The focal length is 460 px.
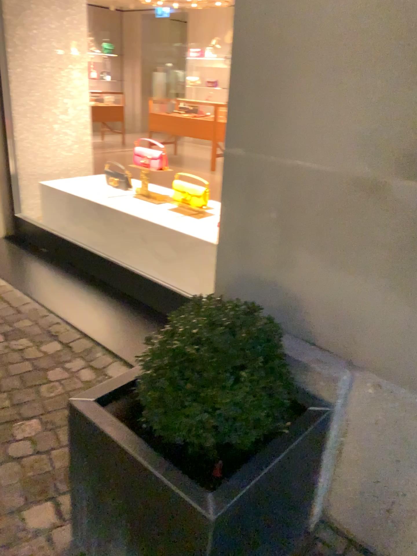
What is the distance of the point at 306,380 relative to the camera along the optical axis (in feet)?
4.26

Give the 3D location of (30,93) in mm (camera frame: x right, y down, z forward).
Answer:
(-1334, -1344, 3477)

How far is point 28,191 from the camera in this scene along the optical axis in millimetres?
3689

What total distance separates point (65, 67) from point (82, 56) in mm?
193

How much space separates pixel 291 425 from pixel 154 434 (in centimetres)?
34

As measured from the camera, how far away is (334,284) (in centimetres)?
128

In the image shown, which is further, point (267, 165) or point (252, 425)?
point (267, 165)

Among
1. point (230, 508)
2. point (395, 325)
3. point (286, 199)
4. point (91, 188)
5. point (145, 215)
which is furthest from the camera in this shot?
point (91, 188)

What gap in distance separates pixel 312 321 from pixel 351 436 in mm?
345

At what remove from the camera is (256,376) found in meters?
1.10

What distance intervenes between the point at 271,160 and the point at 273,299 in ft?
1.39

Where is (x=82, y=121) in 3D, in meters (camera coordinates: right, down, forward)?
(-1.06, -1.28, 3.92)

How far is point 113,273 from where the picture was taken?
2867 mm

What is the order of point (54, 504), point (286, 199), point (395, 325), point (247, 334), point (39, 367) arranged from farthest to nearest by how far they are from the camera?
point (39, 367) → point (54, 504) → point (286, 199) → point (395, 325) → point (247, 334)

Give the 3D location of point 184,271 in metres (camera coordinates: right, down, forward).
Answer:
(-0.13, 0.00, 2.65)

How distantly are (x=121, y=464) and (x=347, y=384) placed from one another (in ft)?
2.14

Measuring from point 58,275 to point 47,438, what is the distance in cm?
150

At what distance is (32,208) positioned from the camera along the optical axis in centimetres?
375

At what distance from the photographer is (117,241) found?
3.03m

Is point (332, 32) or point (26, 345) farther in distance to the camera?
point (26, 345)

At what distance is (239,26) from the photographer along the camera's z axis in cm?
127

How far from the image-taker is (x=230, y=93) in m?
1.35

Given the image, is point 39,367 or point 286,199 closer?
point 286,199
